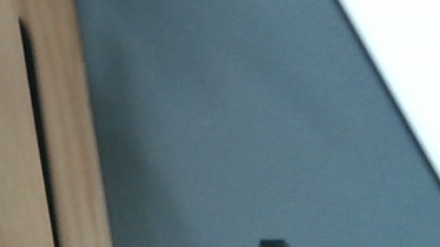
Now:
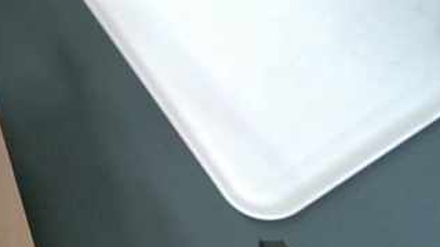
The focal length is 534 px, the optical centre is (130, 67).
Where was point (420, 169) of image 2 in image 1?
out of view
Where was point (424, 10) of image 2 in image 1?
out of view
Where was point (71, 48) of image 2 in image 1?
[283, 1]
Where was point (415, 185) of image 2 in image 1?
out of view
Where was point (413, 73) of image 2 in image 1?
out of view
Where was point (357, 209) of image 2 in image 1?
out of view
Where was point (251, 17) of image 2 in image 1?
out of view
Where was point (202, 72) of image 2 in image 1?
out of view
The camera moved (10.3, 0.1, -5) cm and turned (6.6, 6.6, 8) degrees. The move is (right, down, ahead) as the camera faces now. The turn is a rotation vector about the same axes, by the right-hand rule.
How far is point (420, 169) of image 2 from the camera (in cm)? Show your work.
Same point in image 1: out of view, so can't triangulate
Depth by eye ~ 34.7 cm
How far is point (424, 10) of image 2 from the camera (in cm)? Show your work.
Same point in image 1: out of view, so can't triangulate
Depth by eye ~ 34.8 cm
